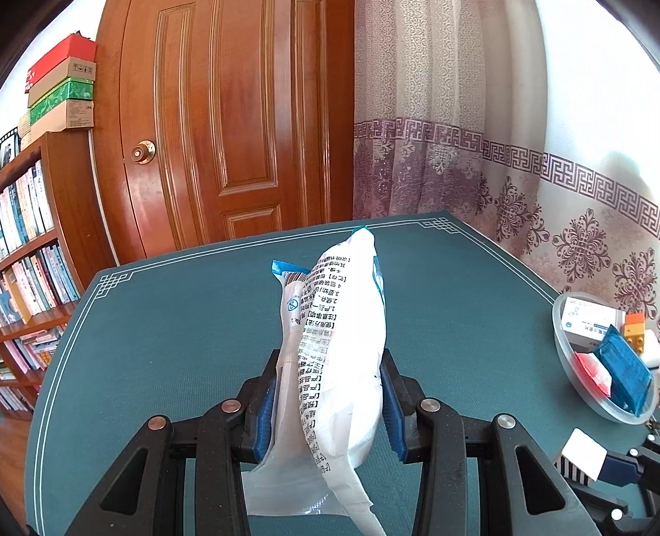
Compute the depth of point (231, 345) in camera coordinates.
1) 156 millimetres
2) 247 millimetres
2)
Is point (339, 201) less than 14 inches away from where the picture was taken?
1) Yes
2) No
2)
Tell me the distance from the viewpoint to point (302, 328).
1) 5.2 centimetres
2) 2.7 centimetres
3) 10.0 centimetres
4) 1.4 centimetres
3)
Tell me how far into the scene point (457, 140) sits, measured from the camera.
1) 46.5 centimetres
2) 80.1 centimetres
1)
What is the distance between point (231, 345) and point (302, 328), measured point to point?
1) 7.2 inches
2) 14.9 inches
1)
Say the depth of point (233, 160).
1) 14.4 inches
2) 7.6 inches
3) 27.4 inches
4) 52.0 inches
3)
